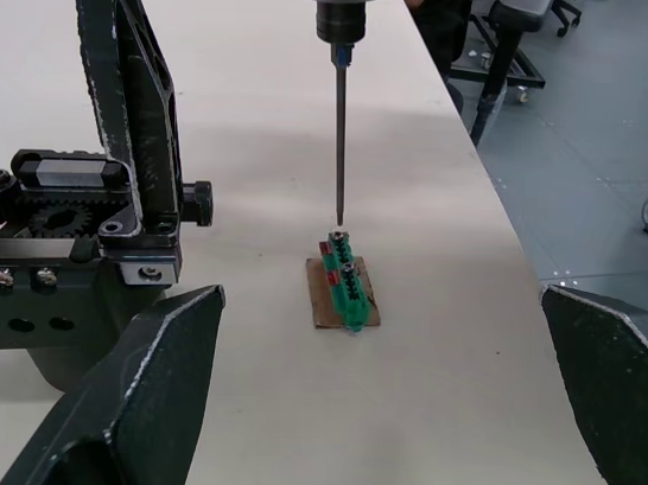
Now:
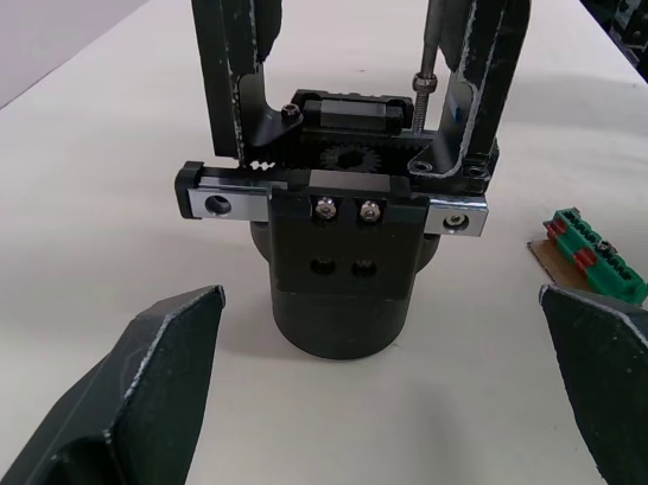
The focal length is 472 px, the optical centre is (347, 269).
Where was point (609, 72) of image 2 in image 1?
[420, 88]
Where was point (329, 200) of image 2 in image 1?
[5, 271]
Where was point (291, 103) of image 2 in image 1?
[6, 166]
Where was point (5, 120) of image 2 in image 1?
out of view
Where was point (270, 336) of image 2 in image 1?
[31, 378]
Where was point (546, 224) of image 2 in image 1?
[321, 244]
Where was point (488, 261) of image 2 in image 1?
[263, 283]
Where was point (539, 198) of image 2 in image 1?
[324, 216]
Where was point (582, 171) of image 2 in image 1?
[371, 188]
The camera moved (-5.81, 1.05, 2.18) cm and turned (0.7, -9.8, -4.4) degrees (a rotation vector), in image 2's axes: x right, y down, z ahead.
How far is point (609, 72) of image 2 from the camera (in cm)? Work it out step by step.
Same point in image 1: (420, 88)
Lens distortion: small
With the camera's turn undone = (420, 88) rotated by (-0.7, 9.8, 4.4) degrees = (519, 96)
Parallax in x = 519 - 609 = -90 px
Pixels from centre = 519 - 347 = 172 px
Depth = (focal length × move right - pixels from centre × move ahead) / parallax = (472 × (-5.81) - 172 × 2.18) / (-90) = (-2742.32 - 374.96) / (-90) = -3117.28 / (-90) = 34.6 cm
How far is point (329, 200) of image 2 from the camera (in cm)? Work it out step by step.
Same point in image 1: (5, 271)
Lens distortion: small
With the camera's turn undone = (5, 271) rotated by (-0.7, 9.8, 4.4) degrees = (116, 256)
Parallax in x = 116 - 329 = -213 px
Pixels from centre = 116 - 347 = -231 px
Depth = (focal length × move right - pixels from centre × move ahead) / parallax = (472 × (-5.81) - (-231) × 2.18) / (-213) = (-2742.32 - (-503.58)) / (-213) = -2238.74 / (-213) = 10.5 cm
